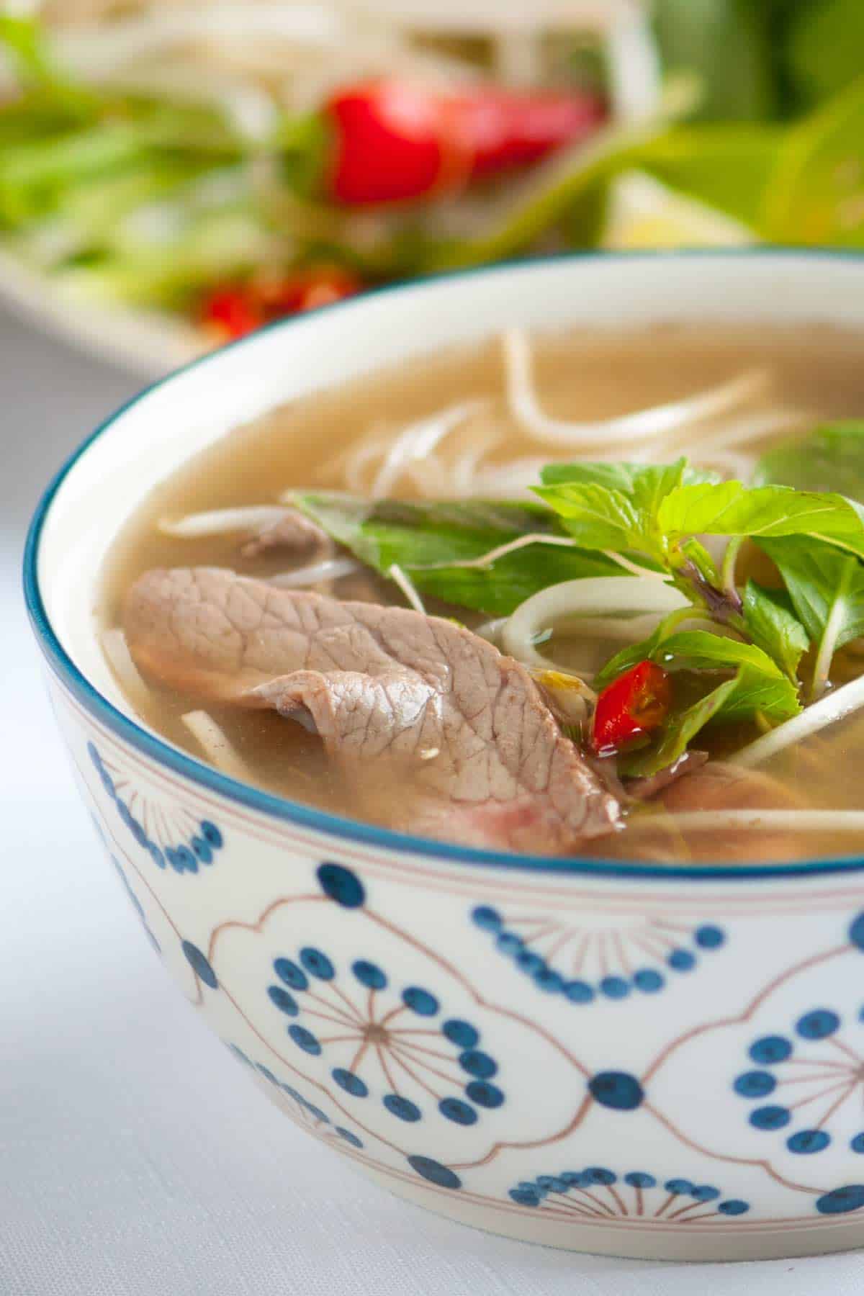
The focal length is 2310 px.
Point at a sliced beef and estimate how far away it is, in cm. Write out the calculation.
Position in the image: (380, 704)
Edge pixels: (135, 583), (617, 821)
Apparent span = √((617 − 135)² + (821 − 583)²) = 538 px
Actual span ≈ 6.4 cm
Depth = focal length × actual span ÷ apparent span = 2310 × 6.4 ÷ 538 = 27.5 cm
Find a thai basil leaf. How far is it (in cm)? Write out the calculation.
Position in the image: (453, 547)
Edge pixels: (296, 505), (622, 573)
Apparent span = √((622 − 296)² + (573 − 505)²) = 333 px
Actual span ≈ 4.4 cm
Depth = focal length × actual span ÷ apparent span = 2310 × 4.4 ÷ 333 = 30.5 cm
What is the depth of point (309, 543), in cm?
32.0
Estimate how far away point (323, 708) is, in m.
0.273
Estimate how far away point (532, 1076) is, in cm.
23.9
